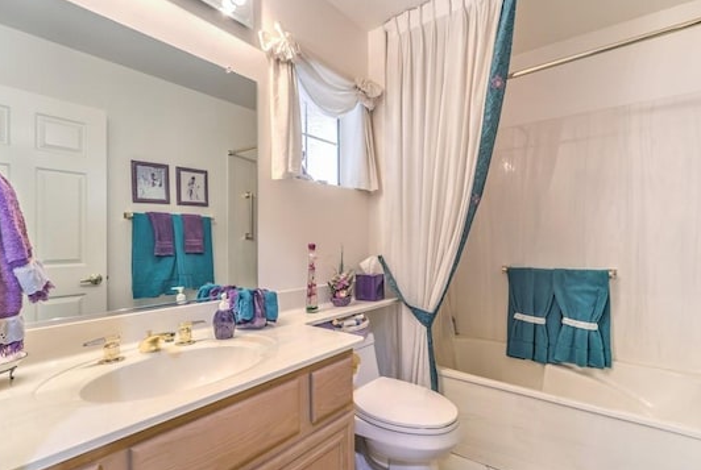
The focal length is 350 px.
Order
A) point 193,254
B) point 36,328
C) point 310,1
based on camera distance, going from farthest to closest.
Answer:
point 310,1, point 193,254, point 36,328

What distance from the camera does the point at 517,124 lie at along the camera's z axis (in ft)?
8.01

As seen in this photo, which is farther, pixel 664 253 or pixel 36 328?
pixel 664 253

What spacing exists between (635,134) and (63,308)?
2.84m

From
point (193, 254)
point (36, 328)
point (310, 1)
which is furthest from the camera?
point (310, 1)

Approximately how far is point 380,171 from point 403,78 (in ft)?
1.73

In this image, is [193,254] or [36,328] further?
[193,254]

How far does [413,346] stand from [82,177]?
1.62m

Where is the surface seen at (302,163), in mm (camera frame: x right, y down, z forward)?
(-227, -338, 1713)

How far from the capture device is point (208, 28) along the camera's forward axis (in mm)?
1436

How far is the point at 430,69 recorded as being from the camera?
1.89 m

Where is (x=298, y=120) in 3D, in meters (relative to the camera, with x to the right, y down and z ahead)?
(-0.24, -0.53, 1.66)

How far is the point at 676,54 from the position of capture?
1.95 m

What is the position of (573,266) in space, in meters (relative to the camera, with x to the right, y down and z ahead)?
(1.45, 0.21, 2.19)

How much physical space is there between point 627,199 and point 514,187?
25.8 inches

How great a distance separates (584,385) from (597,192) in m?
1.18

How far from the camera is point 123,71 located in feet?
3.96

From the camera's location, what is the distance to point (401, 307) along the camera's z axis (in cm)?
200

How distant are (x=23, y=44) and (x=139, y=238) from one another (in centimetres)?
60

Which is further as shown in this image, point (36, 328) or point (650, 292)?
point (650, 292)

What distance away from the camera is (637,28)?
2057 millimetres

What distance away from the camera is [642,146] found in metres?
2.02

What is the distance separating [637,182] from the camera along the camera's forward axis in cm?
203
